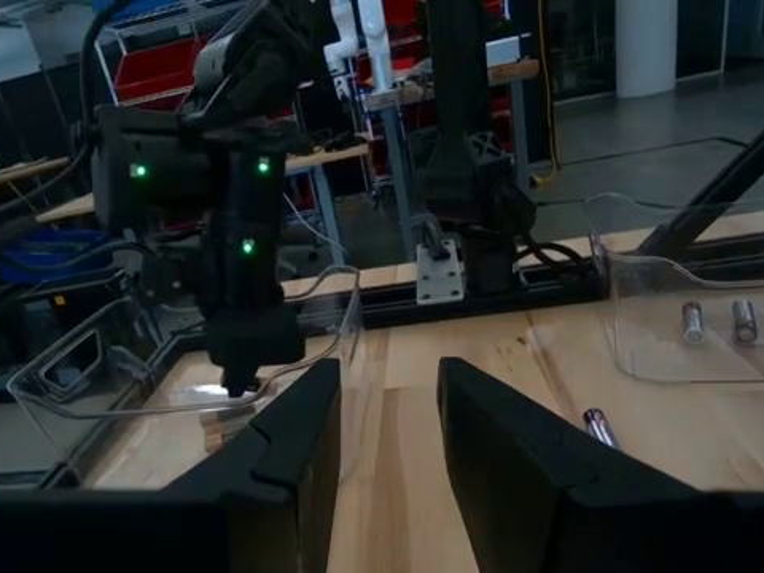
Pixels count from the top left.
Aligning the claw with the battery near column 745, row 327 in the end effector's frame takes 0.319 metres right and 0.113 metres down.
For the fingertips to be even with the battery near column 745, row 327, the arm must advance 0.283 metres.
